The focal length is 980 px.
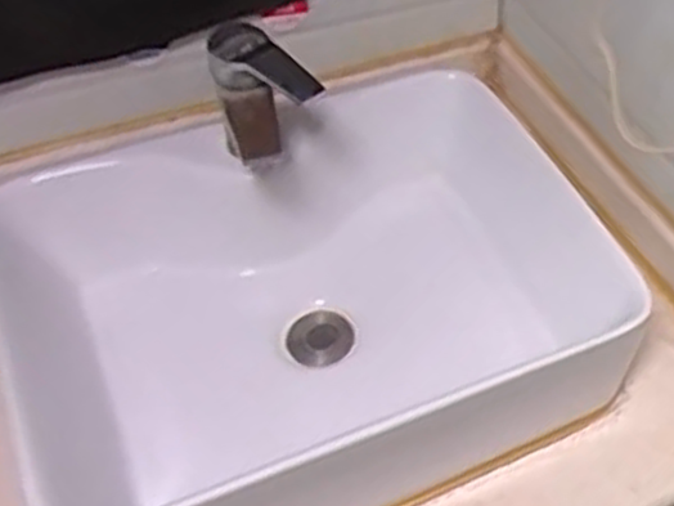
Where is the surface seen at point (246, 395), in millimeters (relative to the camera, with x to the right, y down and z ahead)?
(-74, 122, 869)

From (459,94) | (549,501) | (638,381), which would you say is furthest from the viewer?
(459,94)

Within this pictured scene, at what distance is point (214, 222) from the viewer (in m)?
0.929

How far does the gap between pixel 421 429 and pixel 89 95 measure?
1.620 feet

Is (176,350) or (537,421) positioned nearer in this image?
(537,421)

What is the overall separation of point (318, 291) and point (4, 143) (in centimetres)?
33.8

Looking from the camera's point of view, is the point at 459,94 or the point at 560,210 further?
the point at 459,94

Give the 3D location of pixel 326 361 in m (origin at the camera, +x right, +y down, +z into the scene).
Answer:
(-0.007, 0.097, 0.896)

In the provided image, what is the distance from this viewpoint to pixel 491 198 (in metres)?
0.916

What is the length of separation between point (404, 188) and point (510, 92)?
29.8 centimetres

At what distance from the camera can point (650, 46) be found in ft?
2.905

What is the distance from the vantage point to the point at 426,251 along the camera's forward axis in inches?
36.20

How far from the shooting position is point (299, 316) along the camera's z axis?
918 millimetres

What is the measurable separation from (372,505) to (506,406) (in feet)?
0.427

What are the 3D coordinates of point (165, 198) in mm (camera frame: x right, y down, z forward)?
(-150, -49, 923)

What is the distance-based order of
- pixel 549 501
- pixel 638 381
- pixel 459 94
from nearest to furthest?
pixel 549 501
pixel 638 381
pixel 459 94

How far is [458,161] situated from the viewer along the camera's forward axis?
950 millimetres

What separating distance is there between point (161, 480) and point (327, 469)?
0.587ft

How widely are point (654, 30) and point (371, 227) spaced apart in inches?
12.85

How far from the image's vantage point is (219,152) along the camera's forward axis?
2.993 feet

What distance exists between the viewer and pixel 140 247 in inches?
36.23

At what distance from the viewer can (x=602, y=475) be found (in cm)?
80.5
